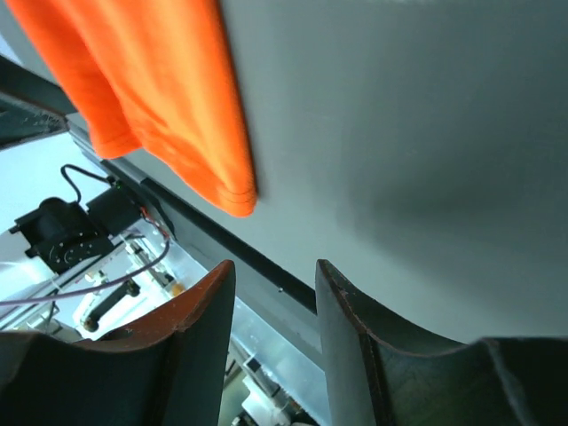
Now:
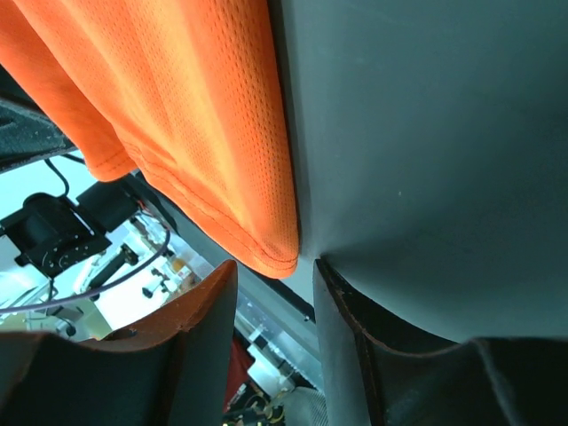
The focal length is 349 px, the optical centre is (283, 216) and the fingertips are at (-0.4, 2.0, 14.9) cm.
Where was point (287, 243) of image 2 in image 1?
[242, 177]
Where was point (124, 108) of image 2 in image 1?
[132, 83]
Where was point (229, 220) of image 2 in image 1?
[204, 169]
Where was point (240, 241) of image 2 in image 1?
[211, 185]
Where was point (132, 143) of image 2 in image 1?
[136, 118]
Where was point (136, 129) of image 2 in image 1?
[140, 101]
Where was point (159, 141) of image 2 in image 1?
[156, 110]
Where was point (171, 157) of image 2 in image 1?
[165, 123]
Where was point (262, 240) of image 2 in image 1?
[225, 178]
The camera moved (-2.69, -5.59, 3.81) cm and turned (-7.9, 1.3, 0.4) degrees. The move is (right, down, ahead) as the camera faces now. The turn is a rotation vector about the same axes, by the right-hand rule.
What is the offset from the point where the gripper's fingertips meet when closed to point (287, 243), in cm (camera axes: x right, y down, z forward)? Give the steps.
Match in image 1: (242, 177)
Lens distortion: small
Corrected for the turn = (242, 177) rotated by (7.9, -1.3, -0.4) degrees = (232, 127)
Parallax in y = 127 - 243 = -116 px
Pixels from centre = 127 - 216 = -89 px
Depth = (focal length × move down - pixels from centre × move ahead) / parallax = (349 × (-5.59) - (-89) × 3.81) / (-116) = (-1950.91 - (-339.09)) / (-116) = -1611.82 / (-116) = 13.9 cm
Right of the camera = (x - centre x) × depth / focal length = (287 - 283) × 13.9 / 349 = 0.2 cm
Down from the camera = (y - centre y) × depth / focal length = (243 - 216) × 13.9 / 349 = 1.1 cm
From the fingertips = (right, down, depth) - fingertips = (0.2, 1.1, 13.9) - (-0.4, 2.0, 14.9) = (0.6, -0.9, -1.0) cm
Between the fingers? maybe
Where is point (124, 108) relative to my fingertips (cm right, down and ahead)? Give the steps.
Match in image 1: (132, 83)
Lens distortion: small
Corrected for the turn = (132, 83) rotated by (7.9, -1.3, -0.4) degrees = (111, 24)
Parallax in y = 24 - 108 = -84 px
Pixels from centre = 24 - 216 = -192 px
Depth = (focal length × move down - pixels from centre × move ahead) / parallax = (349 × (-5.59) - (-192) × 3.81) / (-84) = (-1950.91 - (-731.52)) / (-84) = -1219.39 / (-84) = 14.5 cm
Right of the camera = (x - centre x) × depth / focal length = (124 - 283) × 14.5 / 349 = -6.6 cm
Down from the camera = (y - centre y) × depth / focal length = (108 - 216) × 14.5 / 349 = -4.5 cm
From the fingertips = (right, down, depth) - fingertips = (-6.6, -4.5, 14.5) - (-0.4, 2.0, 14.9) = (-6.2, -6.5, -0.4) cm
Between the fingers? no
